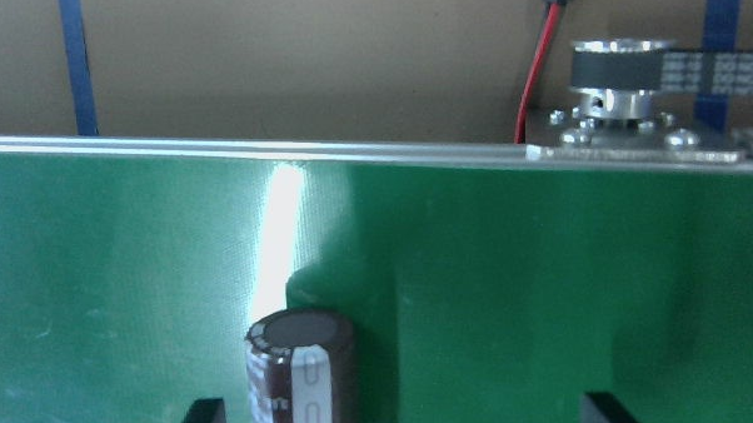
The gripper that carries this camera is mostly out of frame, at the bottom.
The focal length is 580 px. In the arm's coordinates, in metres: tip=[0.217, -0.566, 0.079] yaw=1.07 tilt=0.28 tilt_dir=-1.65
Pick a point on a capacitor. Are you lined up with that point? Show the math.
Capacitor: at (303, 407)
Going straight down, the gripper lands at: (403, 395)
Offset right in the image ≈ -0.023 m
Offset up in the image ≈ 0.006 m, ignoring height (the point only appears below the landing spot because of the viewpoint)
Image right, in the arm's axes = (cos(yaw), sin(yaw)) = (cos(1.07), sin(1.07)) = (0.480, 0.877)
Image up, in the arm's axes = (-sin(yaw), cos(yaw)) = (-0.877, 0.480)
Move = offset right × image right + offset up × image up = -0.023 × (0.480, 0.877) + 0.006 × (-0.877, 0.480) = (-0.016, -0.017) m
Target = tip + move = (0.217, -0.566) + (-0.016, -0.017) = (0.201, -0.583) m
Distance to move = √((-0.016)² + (-0.017)²) = 0.023 m
Lined up (within 0.02 m)? 0.023 ≥ 0.02, so no
